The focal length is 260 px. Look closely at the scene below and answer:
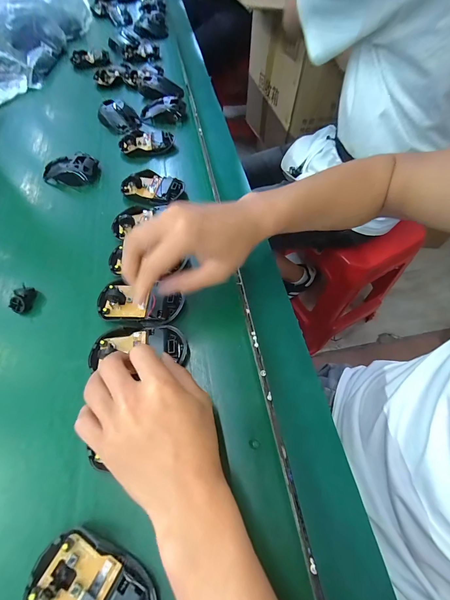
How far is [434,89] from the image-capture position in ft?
1.329

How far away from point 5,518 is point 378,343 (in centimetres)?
121.3

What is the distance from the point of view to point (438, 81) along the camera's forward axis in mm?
395

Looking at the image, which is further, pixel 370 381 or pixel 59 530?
pixel 370 381

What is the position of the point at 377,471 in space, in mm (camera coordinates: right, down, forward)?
(183, 206, 311)

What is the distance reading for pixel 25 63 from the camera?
0.590 meters

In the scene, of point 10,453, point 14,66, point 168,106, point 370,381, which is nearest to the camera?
point 10,453

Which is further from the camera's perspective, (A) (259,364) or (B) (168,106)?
(B) (168,106)

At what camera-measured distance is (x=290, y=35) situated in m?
0.615

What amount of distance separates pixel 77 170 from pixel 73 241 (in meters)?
0.121

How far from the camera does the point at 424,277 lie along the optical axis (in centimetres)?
124.3

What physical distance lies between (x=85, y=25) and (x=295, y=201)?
3.211 ft

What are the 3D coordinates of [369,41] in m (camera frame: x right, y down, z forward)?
(0.239, -0.427, 0.428)

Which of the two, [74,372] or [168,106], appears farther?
[168,106]

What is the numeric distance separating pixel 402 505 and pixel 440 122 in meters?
0.571

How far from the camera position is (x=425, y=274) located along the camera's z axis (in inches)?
48.69

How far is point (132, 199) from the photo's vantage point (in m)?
0.386

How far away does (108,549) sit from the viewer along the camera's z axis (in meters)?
0.197

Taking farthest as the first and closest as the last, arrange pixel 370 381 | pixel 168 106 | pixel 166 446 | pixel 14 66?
1. pixel 14 66
2. pixel 168 106
3. pixel 370 381
4. pixel 166 446

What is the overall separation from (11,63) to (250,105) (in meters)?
0.864

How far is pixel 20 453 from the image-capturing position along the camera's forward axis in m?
0.236

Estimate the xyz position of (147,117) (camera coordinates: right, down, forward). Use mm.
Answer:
(-152, -356, 507)

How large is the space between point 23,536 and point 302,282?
82.7cm
